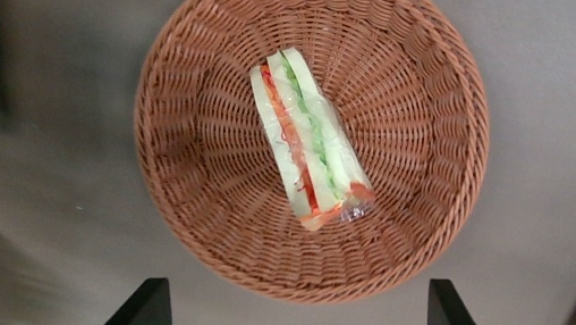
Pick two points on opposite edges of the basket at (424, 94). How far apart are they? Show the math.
True size ≈ 29.1 cm
Edge pixels: (134, 127), (488, 127)
Size in the image = 488 − 134 = 354 px
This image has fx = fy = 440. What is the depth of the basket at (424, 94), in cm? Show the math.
Distance = focal length × true size ÷ size in the image = 440 × 29.1 ÷ 354 = 36.2 cm
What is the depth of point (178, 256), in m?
0.460
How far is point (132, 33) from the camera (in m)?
0.409
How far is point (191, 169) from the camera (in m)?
0.409
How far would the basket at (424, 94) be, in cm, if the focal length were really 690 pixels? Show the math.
Distance = focal length × true size ÷ size in the image = 690 × 29.1 ÷ 354 = 56.7 cm
